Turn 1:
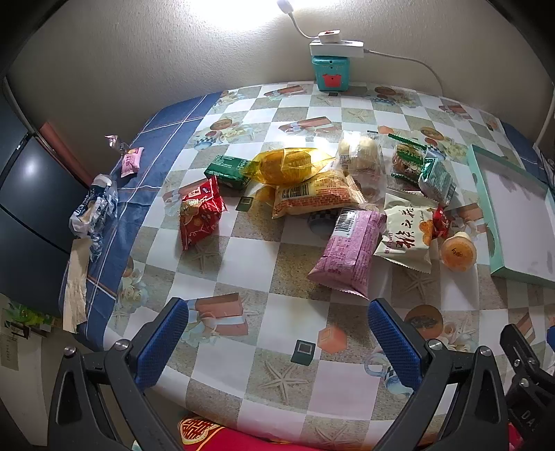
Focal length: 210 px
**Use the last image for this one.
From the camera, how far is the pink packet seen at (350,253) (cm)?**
19.4 centimeters.

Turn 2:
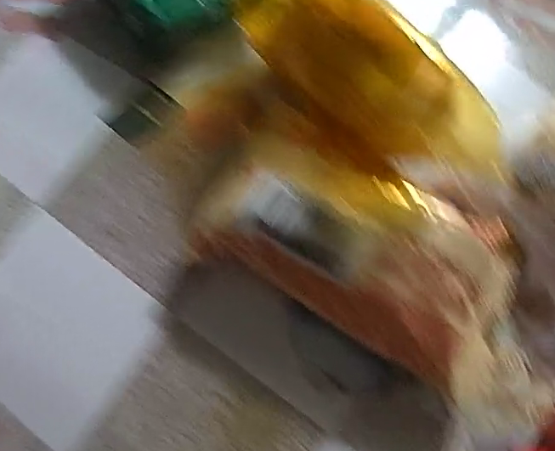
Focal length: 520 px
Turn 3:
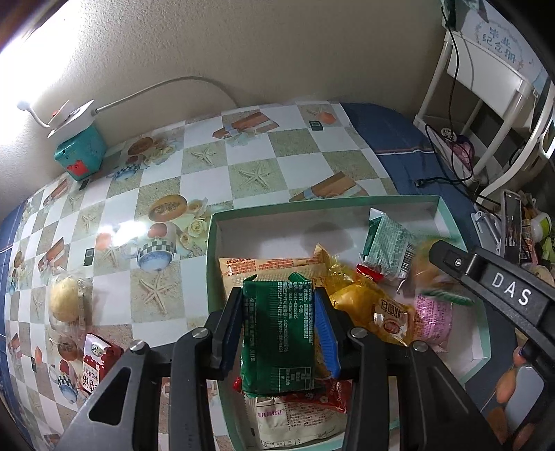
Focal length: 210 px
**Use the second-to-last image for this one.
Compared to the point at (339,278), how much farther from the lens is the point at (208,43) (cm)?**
5.8 centimeters.

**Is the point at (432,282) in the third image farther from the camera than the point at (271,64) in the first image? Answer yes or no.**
No.

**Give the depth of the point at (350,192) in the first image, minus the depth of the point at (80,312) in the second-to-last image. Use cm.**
5.0 centimeters.

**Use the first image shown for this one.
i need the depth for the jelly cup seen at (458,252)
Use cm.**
17.7 centimeters.

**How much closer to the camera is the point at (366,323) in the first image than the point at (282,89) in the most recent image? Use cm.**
13.8 centimeters.

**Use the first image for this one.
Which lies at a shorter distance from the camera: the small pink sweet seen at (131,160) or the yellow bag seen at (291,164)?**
The yellow bag.

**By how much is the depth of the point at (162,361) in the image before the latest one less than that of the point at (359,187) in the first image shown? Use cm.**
10.2 centimeters.

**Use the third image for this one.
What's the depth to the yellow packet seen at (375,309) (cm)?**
13.5 centimeters.

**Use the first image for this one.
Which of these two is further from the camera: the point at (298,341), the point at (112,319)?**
The point at (112,319).

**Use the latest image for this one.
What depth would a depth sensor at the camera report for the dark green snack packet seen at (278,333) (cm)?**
10.2 centimeters.

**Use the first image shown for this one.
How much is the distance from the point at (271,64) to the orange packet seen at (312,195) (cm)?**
44.9 centimeters.

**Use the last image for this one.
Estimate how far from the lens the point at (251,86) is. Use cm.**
31.5 centimeters.

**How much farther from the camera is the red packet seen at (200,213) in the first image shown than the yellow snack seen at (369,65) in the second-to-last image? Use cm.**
9.7 centimeters.

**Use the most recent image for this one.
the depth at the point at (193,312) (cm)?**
18.6 centimeters.

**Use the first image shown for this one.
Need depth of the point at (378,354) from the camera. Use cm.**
17.6 centimeters.

